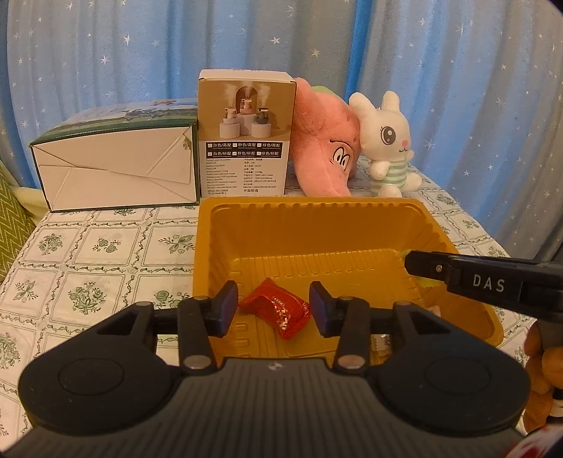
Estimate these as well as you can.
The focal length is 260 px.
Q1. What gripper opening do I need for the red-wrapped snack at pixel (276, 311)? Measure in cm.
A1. About 3.4cm

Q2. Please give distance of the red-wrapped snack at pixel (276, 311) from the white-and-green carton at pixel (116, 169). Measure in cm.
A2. About 29.0cm

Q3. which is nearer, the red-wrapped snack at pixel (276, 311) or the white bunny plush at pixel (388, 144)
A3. The red-wrapped snack

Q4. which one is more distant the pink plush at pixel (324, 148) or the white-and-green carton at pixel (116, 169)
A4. The pink plush

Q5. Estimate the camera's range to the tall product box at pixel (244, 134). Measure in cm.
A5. About 35.2cm

